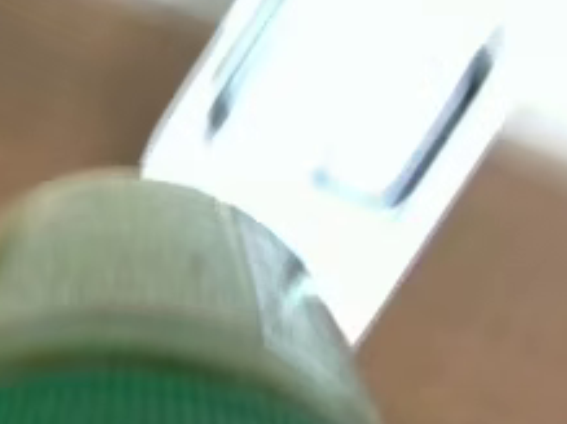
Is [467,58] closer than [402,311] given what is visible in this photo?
Yes

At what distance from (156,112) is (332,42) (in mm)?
98

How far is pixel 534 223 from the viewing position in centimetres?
36.8

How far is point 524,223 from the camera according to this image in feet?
1.20

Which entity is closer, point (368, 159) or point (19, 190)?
point (368, 159)

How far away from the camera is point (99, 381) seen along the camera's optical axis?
0.07m

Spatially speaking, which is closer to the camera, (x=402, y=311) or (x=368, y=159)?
(x=368, y=159)

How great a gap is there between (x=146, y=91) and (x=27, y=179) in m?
0.07

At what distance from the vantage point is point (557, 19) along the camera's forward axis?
1.157 ft

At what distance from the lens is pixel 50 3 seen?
0.37 meters

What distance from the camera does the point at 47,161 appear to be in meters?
0.34

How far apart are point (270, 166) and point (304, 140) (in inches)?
0.54

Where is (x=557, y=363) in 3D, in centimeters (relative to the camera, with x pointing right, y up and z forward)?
(10.0, -5.8, 34.5)

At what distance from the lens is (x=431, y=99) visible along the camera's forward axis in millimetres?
287

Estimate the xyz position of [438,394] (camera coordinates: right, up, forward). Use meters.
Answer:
(0.056, -0.068, 0.331)

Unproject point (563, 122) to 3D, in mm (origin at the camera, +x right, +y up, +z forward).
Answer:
(112, 36, 389)

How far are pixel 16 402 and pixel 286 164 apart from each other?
0.731ft

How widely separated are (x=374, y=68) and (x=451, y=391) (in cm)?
12.6

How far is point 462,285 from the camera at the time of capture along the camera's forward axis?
1.151ft

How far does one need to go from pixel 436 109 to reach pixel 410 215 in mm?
35

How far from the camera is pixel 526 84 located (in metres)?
0.39
